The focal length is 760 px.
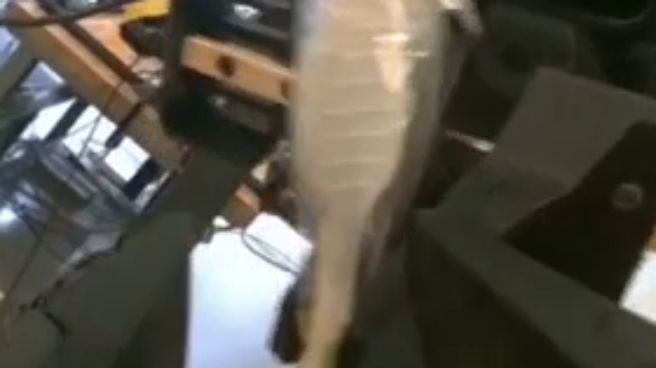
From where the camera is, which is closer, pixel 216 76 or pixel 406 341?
pixel 406 341

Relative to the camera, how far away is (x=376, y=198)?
10.6 cm

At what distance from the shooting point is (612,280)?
0.533 ft

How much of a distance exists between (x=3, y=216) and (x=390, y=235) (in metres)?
2.516

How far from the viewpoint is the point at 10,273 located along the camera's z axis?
2195 millimetres

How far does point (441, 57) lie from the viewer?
0.324 ft

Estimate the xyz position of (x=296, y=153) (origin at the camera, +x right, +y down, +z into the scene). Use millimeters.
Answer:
(-5, -4, 106)

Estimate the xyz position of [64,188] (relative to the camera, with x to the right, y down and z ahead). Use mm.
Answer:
(-999, 19, 2792)

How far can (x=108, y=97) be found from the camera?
1685 millimetres

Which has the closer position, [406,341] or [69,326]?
[69,326]

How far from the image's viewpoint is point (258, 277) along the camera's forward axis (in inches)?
165.44

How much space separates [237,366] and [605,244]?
124.69 inches

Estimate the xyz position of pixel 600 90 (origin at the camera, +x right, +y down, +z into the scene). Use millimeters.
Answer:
(53, -19, 155)

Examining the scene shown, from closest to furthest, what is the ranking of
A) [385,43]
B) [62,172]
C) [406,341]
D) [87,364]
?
[87,364] < [385,43] < [406,341] < [62,172]

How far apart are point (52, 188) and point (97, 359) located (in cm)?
287.6

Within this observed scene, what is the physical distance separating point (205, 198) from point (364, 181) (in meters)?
0.453

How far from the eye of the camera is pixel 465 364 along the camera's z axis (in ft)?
0.299

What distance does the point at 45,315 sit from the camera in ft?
0.237

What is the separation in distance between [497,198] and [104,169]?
3.046 meters

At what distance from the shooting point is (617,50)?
0.612 feet

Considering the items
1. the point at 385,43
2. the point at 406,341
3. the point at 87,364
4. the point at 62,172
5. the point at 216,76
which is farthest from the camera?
the point at 62,172

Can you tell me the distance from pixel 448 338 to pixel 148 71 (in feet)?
5.952
